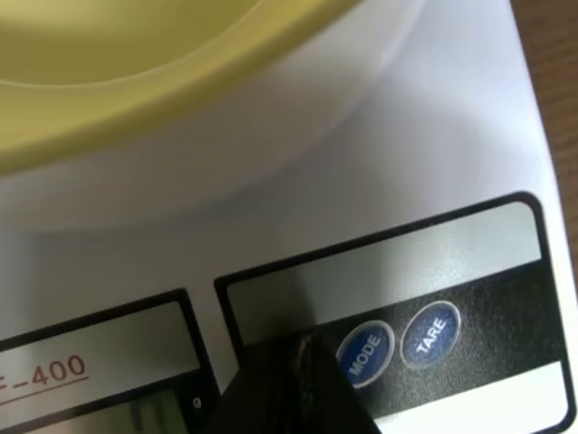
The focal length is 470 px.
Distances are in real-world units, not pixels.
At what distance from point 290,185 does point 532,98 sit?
5.3cm

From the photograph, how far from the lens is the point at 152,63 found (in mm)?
86

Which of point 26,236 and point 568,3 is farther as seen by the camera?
point 568,3

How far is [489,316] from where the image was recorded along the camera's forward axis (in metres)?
0.099

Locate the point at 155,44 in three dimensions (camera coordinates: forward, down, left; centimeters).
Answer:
(8.6, -3.2, 2.5)

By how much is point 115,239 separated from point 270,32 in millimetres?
47

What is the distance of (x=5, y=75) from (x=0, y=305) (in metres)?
0.042

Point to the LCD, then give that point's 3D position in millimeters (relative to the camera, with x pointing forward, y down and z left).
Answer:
(137,430), at (95, 43, 30)

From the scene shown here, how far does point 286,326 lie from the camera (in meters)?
0.095

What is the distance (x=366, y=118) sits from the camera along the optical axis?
0.091m

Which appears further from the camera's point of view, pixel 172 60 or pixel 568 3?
pixel 568 3

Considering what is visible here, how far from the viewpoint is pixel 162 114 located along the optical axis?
0.083 meters

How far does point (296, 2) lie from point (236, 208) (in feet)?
0.128

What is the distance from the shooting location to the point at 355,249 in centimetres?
9.4

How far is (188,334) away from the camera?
3.67 inches

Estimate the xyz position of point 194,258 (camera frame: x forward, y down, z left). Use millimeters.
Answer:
(91, 8, 18)

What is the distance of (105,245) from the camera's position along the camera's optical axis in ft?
0.293

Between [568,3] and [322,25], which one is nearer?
[322,25]
